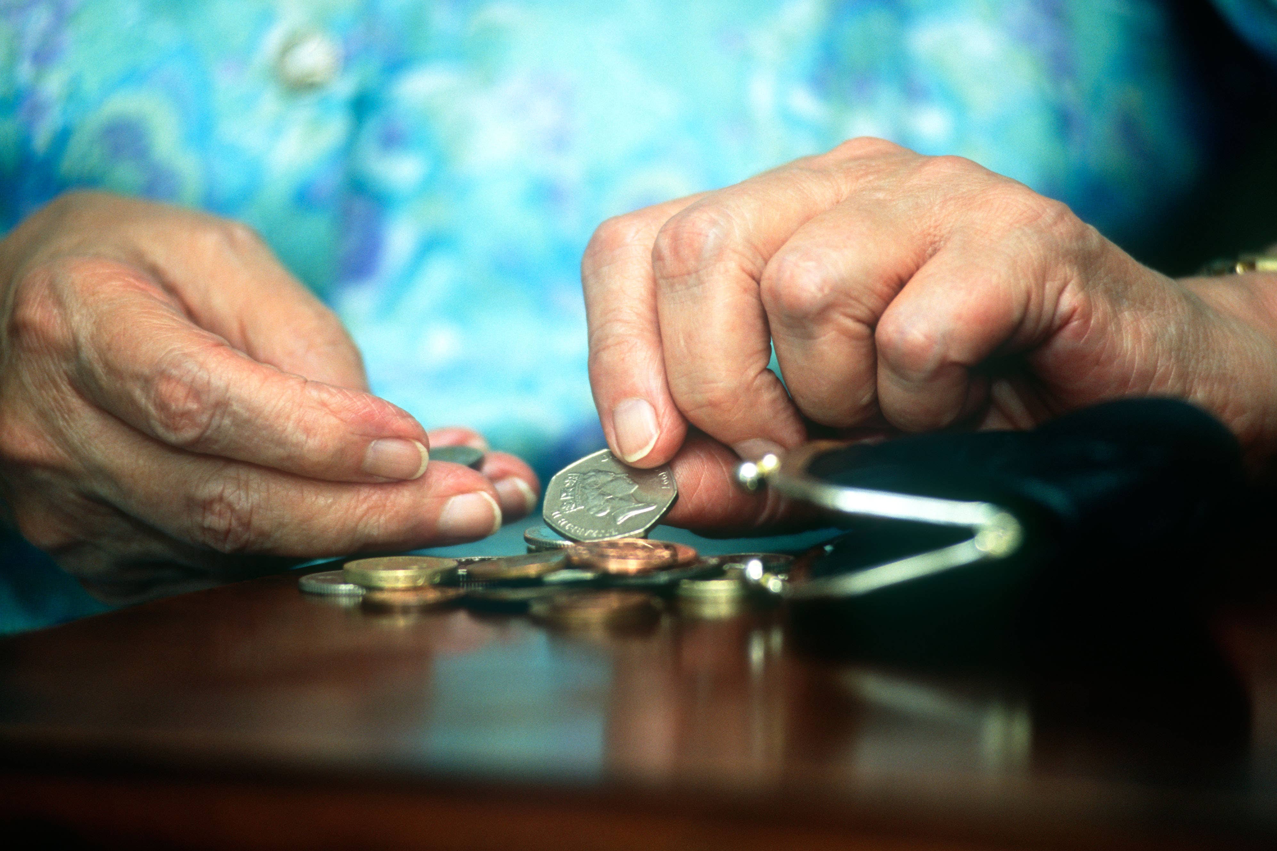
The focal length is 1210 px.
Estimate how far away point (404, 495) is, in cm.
25.9
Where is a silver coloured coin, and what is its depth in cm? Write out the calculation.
Pixel: (607, 499)
Edges: (545, 504), (677, 491)
Size in pixels = √((677 - 545)² + (504 - 491)²) = 133 px
True size ≈ 2.8 cm
Depth = focal length · true size / size in pixels = 1210 · 2.8 / 133 = 25.5 cm
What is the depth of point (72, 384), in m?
0.267
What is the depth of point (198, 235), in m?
0.303
